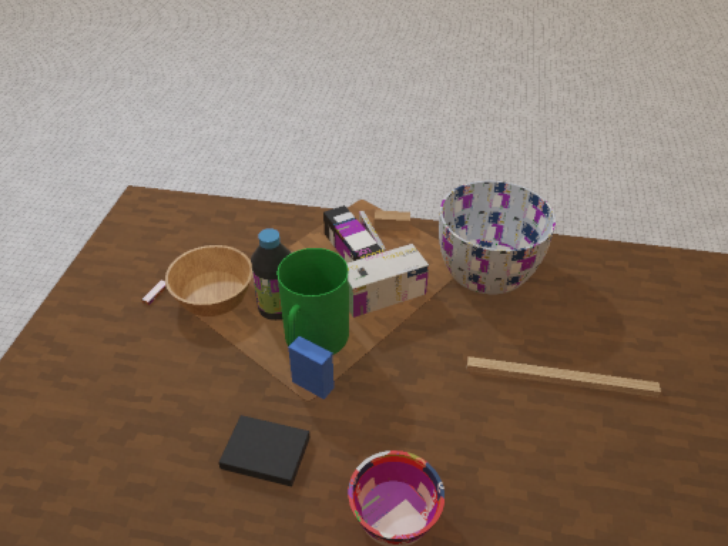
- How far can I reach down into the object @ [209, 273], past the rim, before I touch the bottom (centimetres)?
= 4.1
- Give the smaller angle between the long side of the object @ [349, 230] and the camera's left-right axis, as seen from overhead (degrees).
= 62
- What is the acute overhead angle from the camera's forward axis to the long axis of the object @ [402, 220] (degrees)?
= 86
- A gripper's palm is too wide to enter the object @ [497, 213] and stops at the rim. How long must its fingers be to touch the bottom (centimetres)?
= 10.6
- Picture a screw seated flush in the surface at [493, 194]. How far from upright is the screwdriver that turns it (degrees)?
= 88
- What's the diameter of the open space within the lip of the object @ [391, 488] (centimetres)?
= 10.3
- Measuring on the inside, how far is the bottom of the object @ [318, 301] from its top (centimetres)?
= 12.6
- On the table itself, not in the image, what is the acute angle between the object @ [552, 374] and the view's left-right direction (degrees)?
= 10
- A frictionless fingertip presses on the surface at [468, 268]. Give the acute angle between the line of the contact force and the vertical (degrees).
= 81
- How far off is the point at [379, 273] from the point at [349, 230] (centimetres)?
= 12.9
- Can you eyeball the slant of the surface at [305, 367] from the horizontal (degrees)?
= 90
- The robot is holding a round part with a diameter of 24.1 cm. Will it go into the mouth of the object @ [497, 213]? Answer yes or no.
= No.
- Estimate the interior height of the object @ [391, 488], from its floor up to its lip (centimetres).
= 4.4
